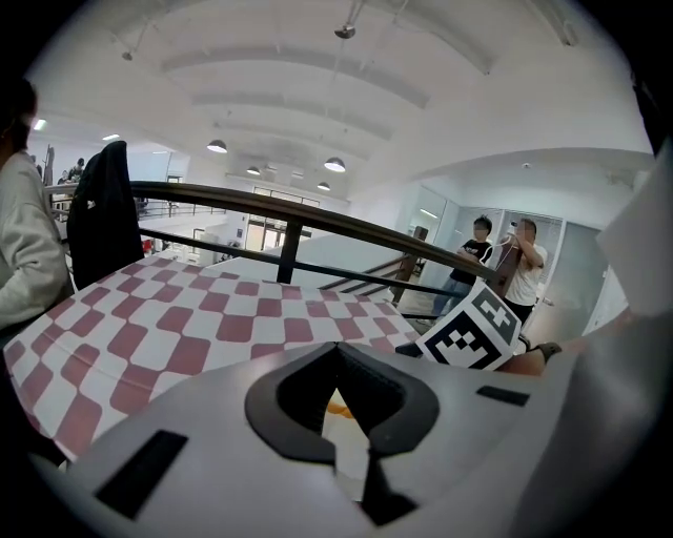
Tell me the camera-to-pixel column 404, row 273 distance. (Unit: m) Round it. 2.0 m.
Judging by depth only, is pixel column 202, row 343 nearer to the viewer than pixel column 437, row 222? Yes.
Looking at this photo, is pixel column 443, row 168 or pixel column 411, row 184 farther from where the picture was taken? Pixel column 411, row 184.
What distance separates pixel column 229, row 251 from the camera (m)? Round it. 0.6 m.
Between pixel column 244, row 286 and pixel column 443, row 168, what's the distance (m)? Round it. 2.4 m.
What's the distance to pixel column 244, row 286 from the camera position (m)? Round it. 0.4 m.
